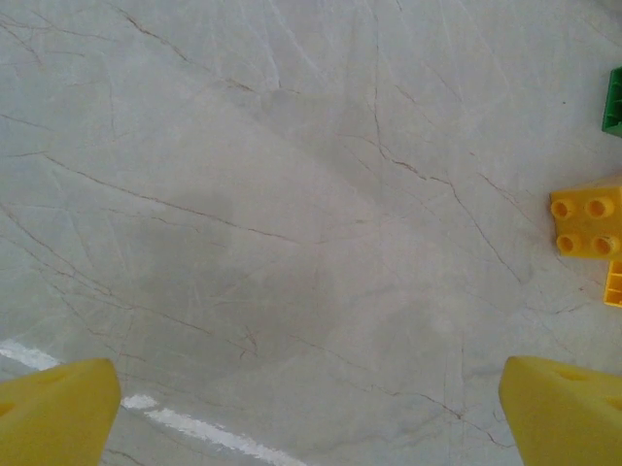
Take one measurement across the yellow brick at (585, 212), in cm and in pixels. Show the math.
Physical span ≈ 3.1 cm
Opposite edges: (585, 187), (585, 257)
Apparent span = 257 - 187 = 70 px
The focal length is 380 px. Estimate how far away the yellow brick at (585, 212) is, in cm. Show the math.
Depth = focal length * physical span / apparent span = 380 * 3.1 / 70 = 16.8 cm
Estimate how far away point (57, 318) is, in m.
0.122
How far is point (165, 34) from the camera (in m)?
0.129
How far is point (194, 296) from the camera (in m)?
0.134
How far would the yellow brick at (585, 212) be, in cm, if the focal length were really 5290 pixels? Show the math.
Depth = focal length * physical span / apparent span = 5290 * 3.1 / 70 = 234.3 cm
